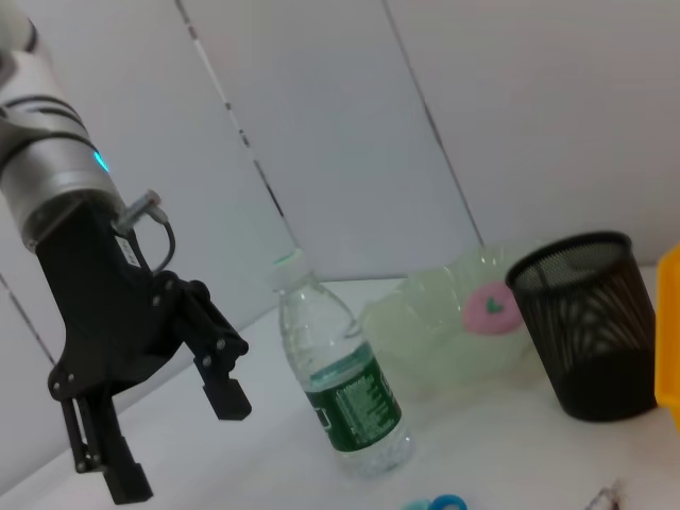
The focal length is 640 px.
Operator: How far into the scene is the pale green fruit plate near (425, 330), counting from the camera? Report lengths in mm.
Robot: 654 mm
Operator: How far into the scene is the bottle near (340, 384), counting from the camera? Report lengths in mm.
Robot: 457 mm
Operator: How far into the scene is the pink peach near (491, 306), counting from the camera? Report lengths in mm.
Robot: 567 mm
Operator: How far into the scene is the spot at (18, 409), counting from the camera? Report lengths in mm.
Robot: 853 mm
